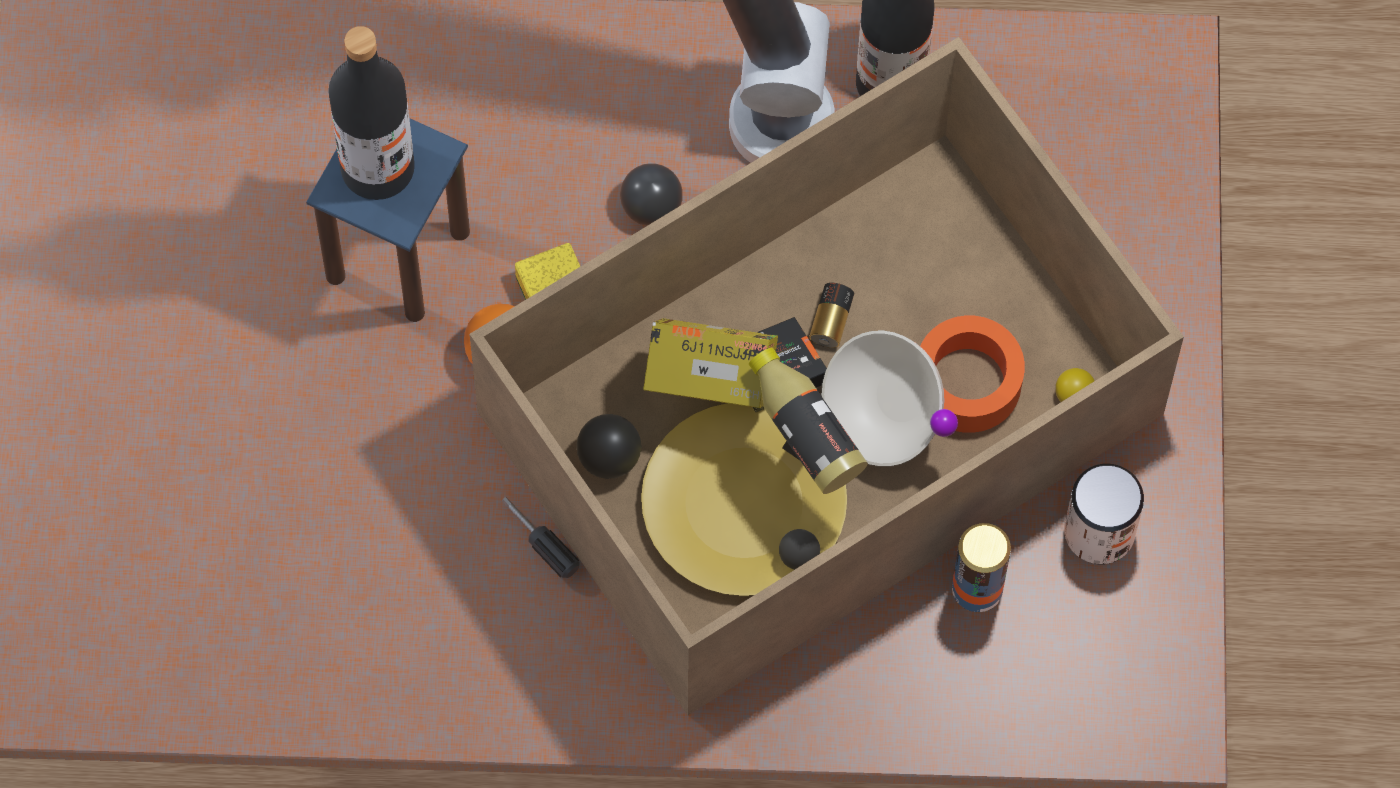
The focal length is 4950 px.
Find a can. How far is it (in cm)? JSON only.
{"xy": [981, 567], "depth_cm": 500.0}
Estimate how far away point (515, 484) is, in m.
5.172
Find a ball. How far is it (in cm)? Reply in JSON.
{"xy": [798, 548], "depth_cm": 508.7}
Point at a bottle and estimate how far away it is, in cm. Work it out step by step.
Pixel: (807, 423)
Opposite edges: (759, 353), (848, 482)
Size in pixels = sqrt((848 - 759)**2 + (482 - 353)**2) = 157 px
Real size ~ 16.2 cm
Distance = focal length * real size / size in pixels = 4950 * 16.2 / 157 = 510.8 cm
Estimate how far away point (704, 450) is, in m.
5.175
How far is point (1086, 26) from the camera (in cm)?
536.5
